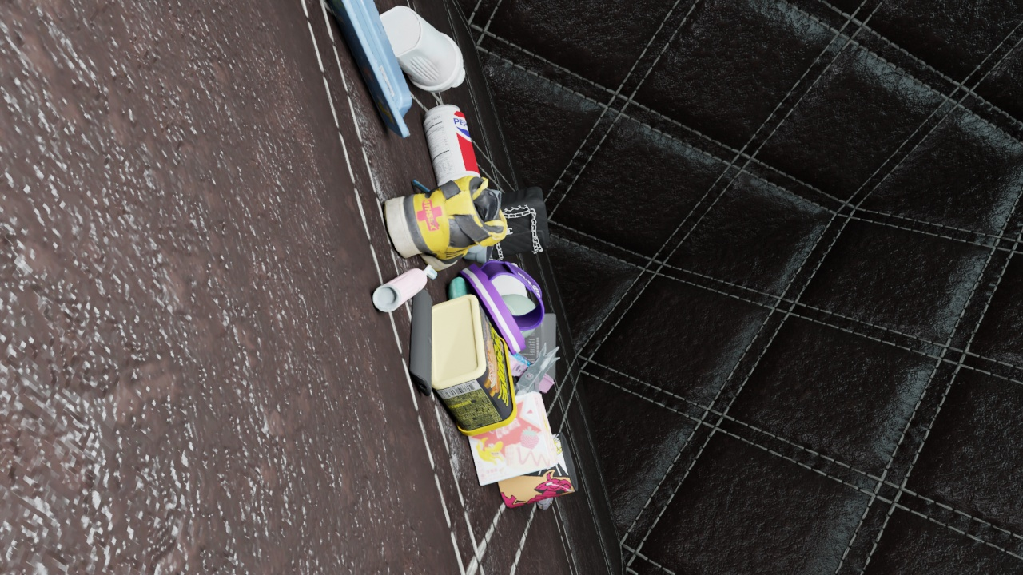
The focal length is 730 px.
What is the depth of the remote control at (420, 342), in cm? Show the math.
Opposite edges: (422, 290), (421, 391)
Real size across the line of sight ≈ 11.0 cm
Apparent size = √((422 - 421)² + (391 - 290)²) = 101 px
Depth = focal length × real size / apparent size = 730 × 11.0 / 101 = 79.5 cm
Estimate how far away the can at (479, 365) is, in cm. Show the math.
Opposite edges: (459, 297), (480, 434)
Real size across the line of sight ≈ 16.2 cm
Apparent size = √((480 - 459)² + (434 - 297)²) = 139 px
Depth = focal length × real size / apparent size = 730 × 16.2 / 139 = 85.1 cm
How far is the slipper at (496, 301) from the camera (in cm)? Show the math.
Opposite edges: (470, 264), (525, 349)
Real size across the line of sight ≈ 14.4 cm
Apparent size = √((525 - 470)² + (349 - 264)²) = 101 px
Depth = focal length × real size / apparent size = 730 × 14.4 / 101 = 104.1 cm
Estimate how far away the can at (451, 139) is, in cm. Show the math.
Opposite edges: (440, 105), (458, 178)
Real size across the line of sight ≈ 12.5 cm
Apparent size = √((458 - 440)² + (178 - 105)²) = 75 px
Depth = focal length × real size / apparent size = 730 × 12.5 / 75 = 121.7 cm
